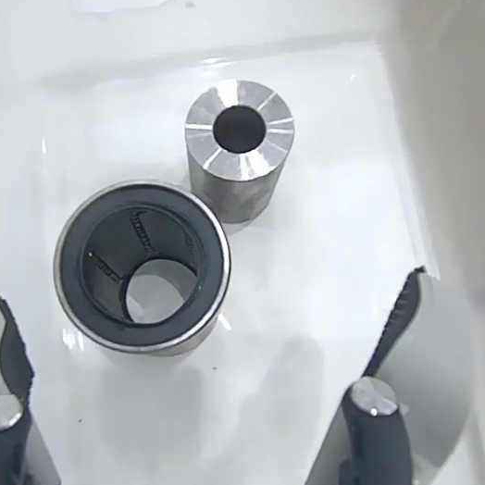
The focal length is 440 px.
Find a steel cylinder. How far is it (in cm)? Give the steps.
Position in the image: (239, 162)
Edge pixels: (183, 129), (282, 169)
Size in pixels = sqrt((282 - 183)^2 + (169 - 129)^2) = 107 px
Physical size: about 3.7 cm
Distance from the camera = focal length * physical size / size in pixels = 440 * 3.7 / 107 = 15.2 cm
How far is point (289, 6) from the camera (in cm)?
18.7
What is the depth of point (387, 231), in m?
0.196
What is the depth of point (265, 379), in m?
0.187
